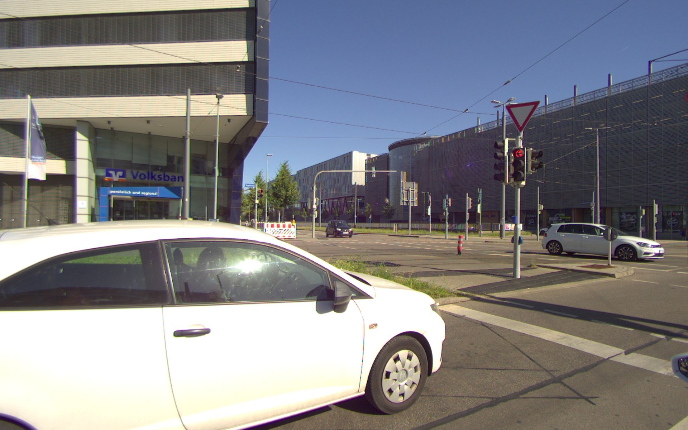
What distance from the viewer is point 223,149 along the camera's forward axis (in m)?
33.8

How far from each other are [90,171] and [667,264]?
1402 inches

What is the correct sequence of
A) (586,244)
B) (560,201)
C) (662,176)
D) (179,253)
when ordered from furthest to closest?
(560,201), (662,176), (586,244), (179,253)

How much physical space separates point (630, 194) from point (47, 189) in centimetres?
7263

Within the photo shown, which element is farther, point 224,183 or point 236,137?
point 224,183

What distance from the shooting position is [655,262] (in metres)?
12.2

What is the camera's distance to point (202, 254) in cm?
269

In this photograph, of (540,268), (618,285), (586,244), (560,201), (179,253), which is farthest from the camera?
(560,201)

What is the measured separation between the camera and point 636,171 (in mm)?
53972

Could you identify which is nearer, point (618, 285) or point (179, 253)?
point (179, 253)

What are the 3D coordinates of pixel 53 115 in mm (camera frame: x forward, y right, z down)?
(26287, -21862, -7277)

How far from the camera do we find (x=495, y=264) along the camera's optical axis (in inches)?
431

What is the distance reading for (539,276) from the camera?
8824mm

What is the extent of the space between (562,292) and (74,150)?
3210 centimetres

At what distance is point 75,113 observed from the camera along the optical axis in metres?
25.8

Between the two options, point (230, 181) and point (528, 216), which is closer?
point (230, 181)

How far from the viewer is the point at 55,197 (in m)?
29.1

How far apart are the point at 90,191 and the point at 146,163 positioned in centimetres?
468

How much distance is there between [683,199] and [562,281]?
5794 centimetres

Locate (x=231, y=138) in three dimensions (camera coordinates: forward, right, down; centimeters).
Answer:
(3275, -1069, -702)

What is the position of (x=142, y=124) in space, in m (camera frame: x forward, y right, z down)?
(28.10, -16.30, -7.16)

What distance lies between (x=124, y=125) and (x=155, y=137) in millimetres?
2828

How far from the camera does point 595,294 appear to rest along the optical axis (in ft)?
23.0
